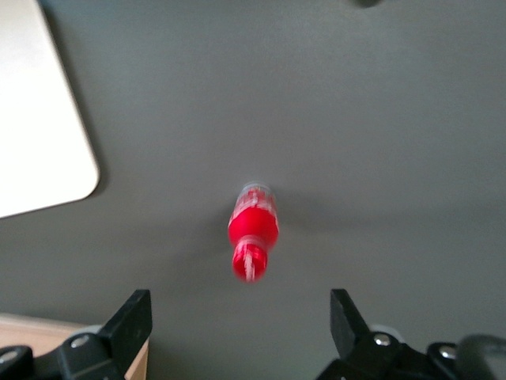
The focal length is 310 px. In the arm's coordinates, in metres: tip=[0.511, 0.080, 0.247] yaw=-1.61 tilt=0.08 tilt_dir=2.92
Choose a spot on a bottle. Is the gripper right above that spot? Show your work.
Bottle: pixel (254, 229)
Where the gripper would land: (249, 215)
Error right in the picture ≈ 0.005 m
Error up in the picture ≈ -0.008 m
Picture right, in the arm's axes = (cos(yaw), sin(yaw)) = (cos(-1.61), sin(-1.61)) = (-0.039, -0.999)
Picture up, in the arm's axes = (-sin(yaw), cos(yaw)) = (0.999, -0.039)
Move = error right · picture right + error up · picture up = 0.005 · (-0.039, -0.999) + (-0.008) · (0.999, -0.039) = (-0.008, -0.005) m
Goal = tip + move = (0.511, 0.080) + (-0.008, -0.005) = (0.503, 0.075) m
Distance to move = √((-0.008)² + (-0.005)²) = 0.009 m
Lined up (within 0.02 m)? 0.009 < 0.02, so yes
